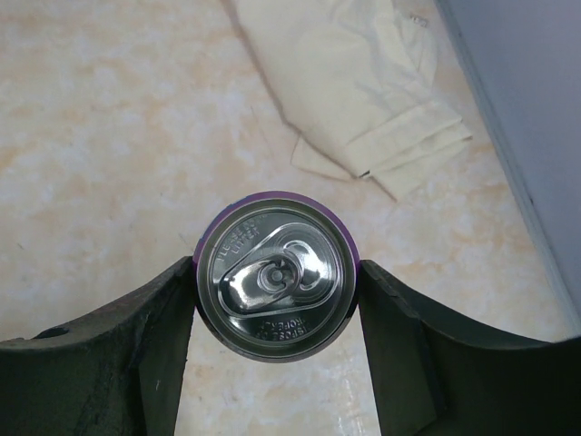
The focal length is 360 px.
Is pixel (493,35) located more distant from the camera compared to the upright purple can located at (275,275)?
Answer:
Yes
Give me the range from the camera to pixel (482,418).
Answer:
6.2cm
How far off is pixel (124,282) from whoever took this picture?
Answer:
33.4cm
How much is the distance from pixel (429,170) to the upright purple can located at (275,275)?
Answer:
31.8cm
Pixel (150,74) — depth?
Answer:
39.4cm
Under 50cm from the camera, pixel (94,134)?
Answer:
Yes
